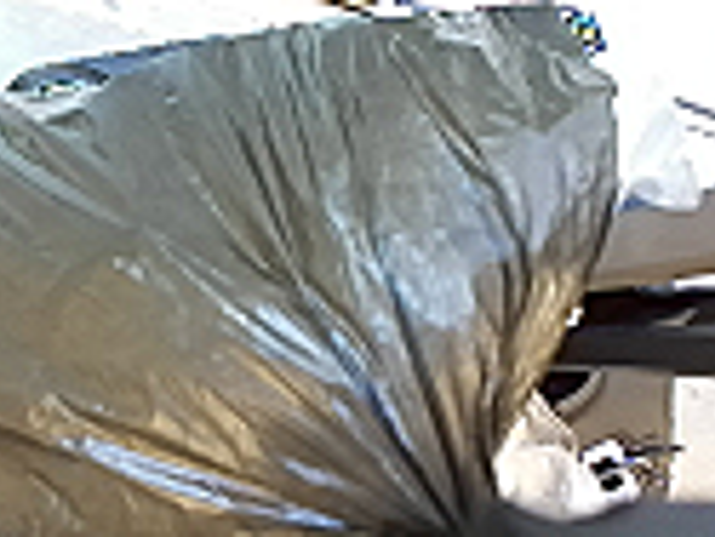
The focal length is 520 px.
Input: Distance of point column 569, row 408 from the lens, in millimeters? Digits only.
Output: 495
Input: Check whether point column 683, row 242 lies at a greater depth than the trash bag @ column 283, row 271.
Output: yes
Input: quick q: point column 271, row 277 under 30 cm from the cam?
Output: yes
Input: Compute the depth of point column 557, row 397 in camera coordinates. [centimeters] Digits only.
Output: 49.6
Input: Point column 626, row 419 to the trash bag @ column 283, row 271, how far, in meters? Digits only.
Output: 0.499
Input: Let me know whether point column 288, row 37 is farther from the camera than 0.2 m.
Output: no
